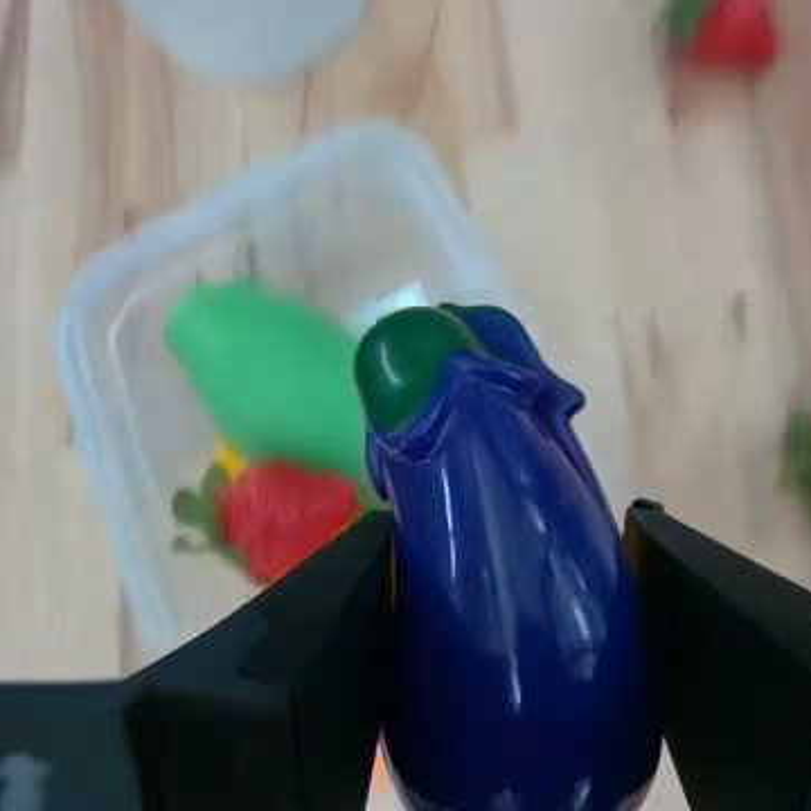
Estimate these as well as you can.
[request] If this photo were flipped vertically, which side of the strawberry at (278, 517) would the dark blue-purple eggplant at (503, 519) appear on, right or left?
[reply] Right
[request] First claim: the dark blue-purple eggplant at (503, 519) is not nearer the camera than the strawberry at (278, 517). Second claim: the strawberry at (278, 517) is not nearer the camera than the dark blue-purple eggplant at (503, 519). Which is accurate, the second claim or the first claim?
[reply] The second claim
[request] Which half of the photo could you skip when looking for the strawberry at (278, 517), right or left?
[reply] Right
